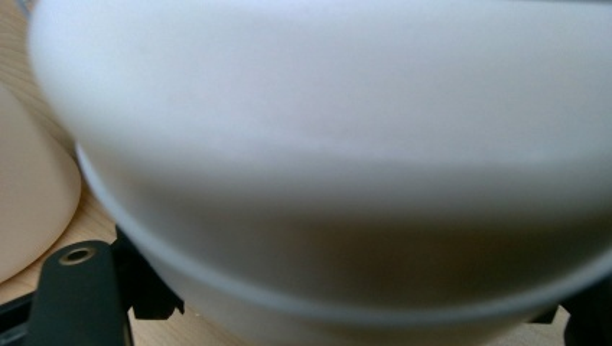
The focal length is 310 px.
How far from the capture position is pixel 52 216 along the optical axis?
0.450ft

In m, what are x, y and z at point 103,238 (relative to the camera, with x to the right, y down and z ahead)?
(-0.094, 0.031, 0.144)

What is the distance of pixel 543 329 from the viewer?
0.093 m

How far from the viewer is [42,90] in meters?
0.213

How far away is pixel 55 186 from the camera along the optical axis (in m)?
0.138

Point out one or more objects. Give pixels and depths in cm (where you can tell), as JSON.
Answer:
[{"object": "blurred bowl", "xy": [325, 159]}, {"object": "cream mug", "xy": [29, 195], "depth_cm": 12.9}]

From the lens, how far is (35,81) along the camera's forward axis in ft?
0.721

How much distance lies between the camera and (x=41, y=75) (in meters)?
0.219

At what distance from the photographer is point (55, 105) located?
0.650ft

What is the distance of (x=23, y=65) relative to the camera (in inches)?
9.15

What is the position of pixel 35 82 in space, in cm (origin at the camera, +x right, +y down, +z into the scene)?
(-19.0, -6.3, 21.9)
